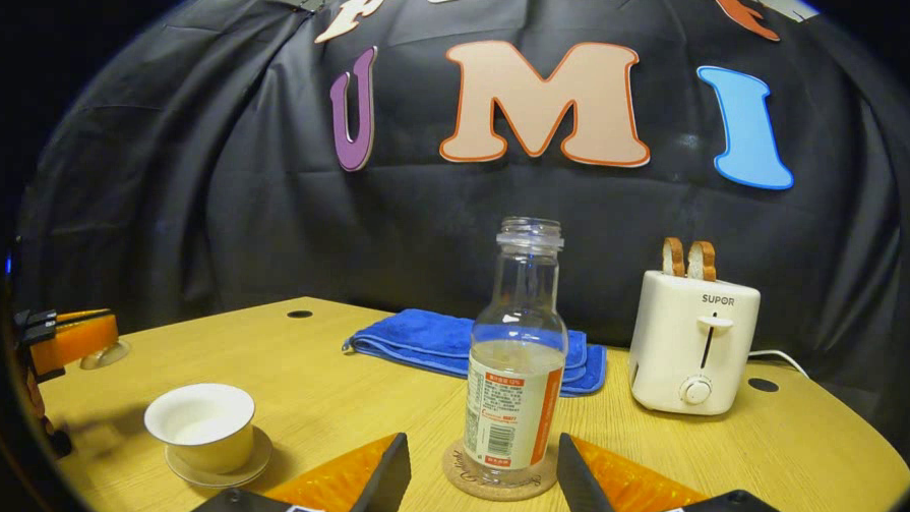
Question: Locate a white toaster and estimate the distance from the camera (centimetres). Write "null" for anything that's not in the picture.
Answer: (x=696, y=338), 27.6 centimetres

Question: Where in the image can you see a bottle? Write "null" for anything that's not in the picture.
Answer: (x=513, y=374)

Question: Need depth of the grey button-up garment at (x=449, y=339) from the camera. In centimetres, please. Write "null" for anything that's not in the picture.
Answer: null

Question: Where in the image do you see a coaster, and how far from the camera (in centimetres)? Write "null" for anything that's not in the picture.
Answer: (x=461, y=472), 20.3 centimetres

Question: Estimate how far from the lens the folded blue towel is. In centimetres, please. Write "null" for anything that's not in the picture.
Answer: 47.7

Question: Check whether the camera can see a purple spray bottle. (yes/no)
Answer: no

